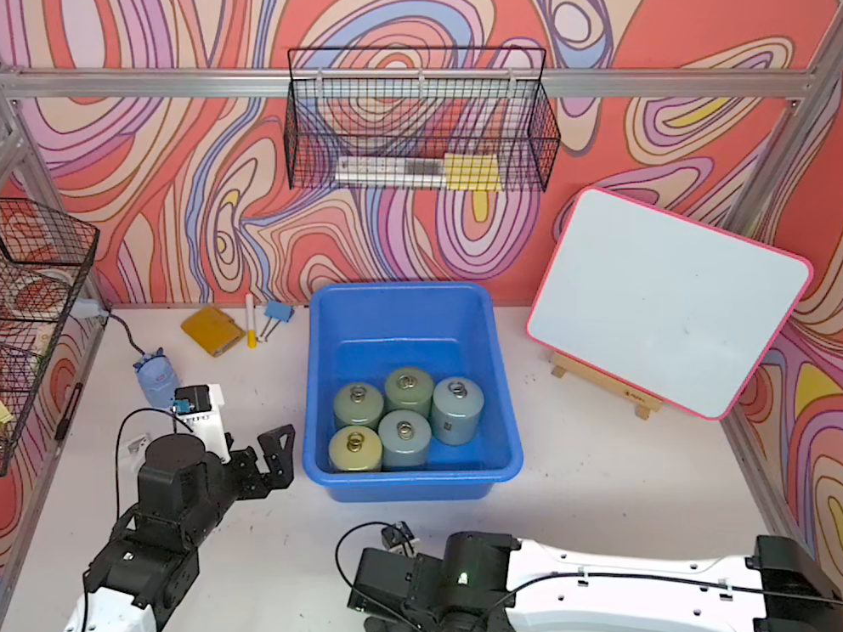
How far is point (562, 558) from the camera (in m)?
0.498
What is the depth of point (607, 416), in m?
1.054
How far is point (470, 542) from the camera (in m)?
0.536
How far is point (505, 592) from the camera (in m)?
0.495
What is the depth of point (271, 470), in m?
0.713
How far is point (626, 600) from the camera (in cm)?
46.0
